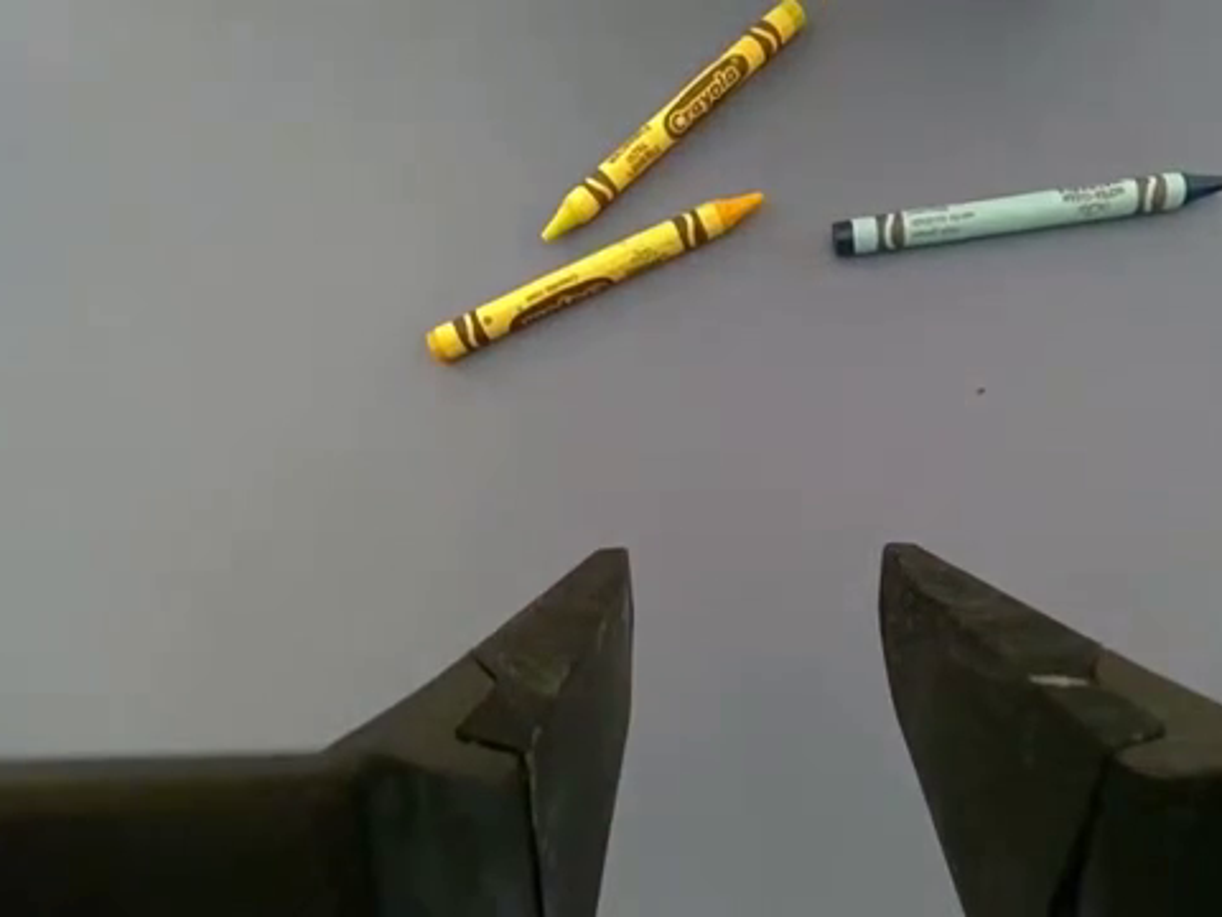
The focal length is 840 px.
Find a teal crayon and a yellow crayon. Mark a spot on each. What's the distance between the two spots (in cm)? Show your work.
Teal crayon: pixel (1164, 192), depth ~ 19.1 cm
Yellow crayon: pixel (660, 243), depth ~ 20.6 cm
Offset in the image plane ~ 11.7 cm
Depth offset = 20.6 - 19.1 = 1.5 cm
Total distance = sqrt(offset in the image plane**2 + depth offset**2) = sqrt(11.7**2 + 1.5**2) = 11.8 cm
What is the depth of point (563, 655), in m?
0.074
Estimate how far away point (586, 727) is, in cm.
7.8
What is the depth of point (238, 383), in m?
0.218
